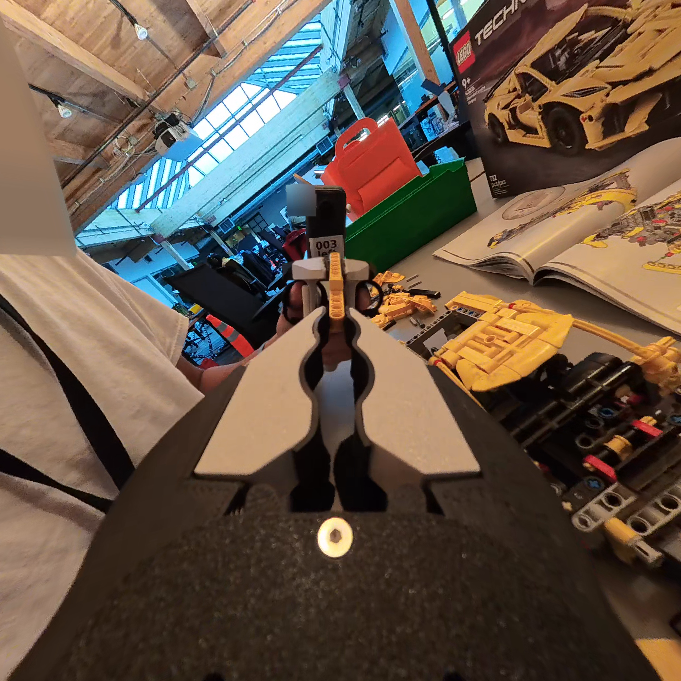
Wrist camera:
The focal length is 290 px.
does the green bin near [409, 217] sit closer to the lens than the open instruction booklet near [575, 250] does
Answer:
no
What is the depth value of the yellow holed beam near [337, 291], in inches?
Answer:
Its depth is about 6.0 inches.
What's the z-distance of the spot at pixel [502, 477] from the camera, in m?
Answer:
Roughly 0.062 meters from the viewpoint.
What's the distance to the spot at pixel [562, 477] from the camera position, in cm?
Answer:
Roughly 15.1 centimeters.
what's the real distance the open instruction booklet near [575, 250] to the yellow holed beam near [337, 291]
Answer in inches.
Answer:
It comes to 9.5 inches.
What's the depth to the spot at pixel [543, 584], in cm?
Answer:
4.4 centimeters from the camera.
